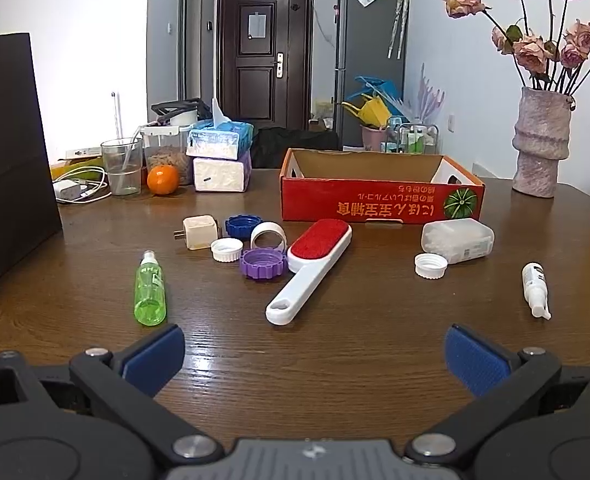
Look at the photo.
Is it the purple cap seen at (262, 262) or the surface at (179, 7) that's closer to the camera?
That would be the purple cap seen at (262, 262).

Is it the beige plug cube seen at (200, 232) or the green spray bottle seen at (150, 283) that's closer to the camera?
That would be the green spray bottle.

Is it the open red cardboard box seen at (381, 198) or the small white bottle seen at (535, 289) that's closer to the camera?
That would be the small white bottle.

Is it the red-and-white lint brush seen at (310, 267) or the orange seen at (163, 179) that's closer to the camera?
That would be the red-and-white lint brush.

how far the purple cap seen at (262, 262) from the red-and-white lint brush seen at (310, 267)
That's roughly 6.7 centimeters.

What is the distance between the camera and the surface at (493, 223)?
About 66.5 centimeters.

